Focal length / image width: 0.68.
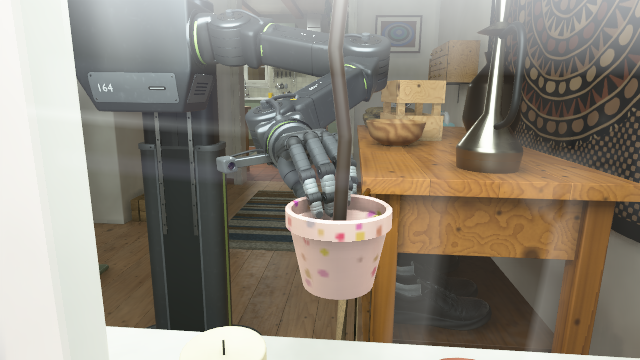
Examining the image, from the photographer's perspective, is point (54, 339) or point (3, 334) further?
point (54, 339)

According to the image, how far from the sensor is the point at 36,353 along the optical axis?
5.96 inches

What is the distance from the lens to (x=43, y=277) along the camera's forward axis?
154 millimetres

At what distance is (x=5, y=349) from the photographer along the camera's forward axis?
13.8 centimetres

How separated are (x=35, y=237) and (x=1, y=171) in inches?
1.14

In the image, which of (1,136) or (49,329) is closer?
(1,136)

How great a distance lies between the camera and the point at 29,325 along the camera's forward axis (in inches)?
5.81

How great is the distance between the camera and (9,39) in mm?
136

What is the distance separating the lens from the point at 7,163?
136mm

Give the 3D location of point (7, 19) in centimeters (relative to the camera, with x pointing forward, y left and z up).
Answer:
(13.5, 10.6, 5.4)

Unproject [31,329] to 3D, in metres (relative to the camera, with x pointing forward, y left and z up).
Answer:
(0.149, 0.108, -0.056)

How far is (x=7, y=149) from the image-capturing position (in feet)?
0.45

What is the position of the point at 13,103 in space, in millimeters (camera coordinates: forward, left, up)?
(138, 107, 27)

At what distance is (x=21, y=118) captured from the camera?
141 mm

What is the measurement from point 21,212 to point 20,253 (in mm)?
15

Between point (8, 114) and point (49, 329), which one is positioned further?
point (49, 329)

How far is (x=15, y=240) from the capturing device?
0.461 ft

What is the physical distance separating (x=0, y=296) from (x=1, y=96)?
0.222 feet

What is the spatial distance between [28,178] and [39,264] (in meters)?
0.03

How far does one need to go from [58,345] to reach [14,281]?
0.04 m

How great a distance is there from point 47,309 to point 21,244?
0.101ft
